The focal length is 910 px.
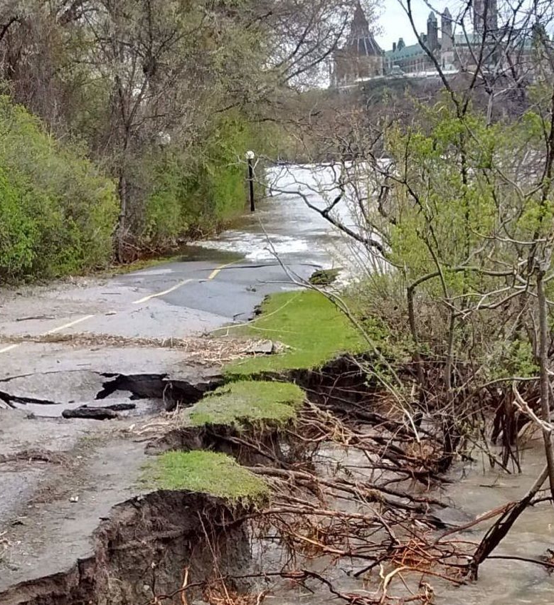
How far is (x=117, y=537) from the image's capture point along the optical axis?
586cm

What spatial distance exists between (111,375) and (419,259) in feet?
11.5

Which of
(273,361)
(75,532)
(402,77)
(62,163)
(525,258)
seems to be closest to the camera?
(75,532)

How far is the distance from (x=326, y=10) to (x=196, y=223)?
8476 millimetres

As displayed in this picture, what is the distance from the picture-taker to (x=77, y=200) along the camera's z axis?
19200 millimetres

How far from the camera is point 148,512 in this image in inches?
244

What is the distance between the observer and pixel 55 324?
13237 millimetres

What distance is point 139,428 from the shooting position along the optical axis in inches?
316

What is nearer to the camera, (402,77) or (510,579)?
(510,579)

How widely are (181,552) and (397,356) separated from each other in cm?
398

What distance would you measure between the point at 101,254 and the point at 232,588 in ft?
48.9

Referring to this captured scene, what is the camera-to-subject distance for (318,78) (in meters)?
30.9

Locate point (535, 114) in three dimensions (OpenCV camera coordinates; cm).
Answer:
(207, -150, 737)

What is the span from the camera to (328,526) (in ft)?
22.8

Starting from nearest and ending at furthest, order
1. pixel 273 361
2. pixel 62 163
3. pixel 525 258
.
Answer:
pixel 525 258 → pixel 273 361 → pixel 62 163

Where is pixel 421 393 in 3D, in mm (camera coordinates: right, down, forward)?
(1439, 903, 9249)

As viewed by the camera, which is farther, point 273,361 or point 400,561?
point 273,361

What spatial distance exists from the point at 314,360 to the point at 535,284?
13.1ft

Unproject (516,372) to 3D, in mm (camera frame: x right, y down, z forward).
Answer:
(2086, 607, 8105)

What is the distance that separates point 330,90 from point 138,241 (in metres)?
8.96

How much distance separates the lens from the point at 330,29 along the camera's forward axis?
30365mm

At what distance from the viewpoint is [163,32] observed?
77.6ft

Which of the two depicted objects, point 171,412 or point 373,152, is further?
point 373,152
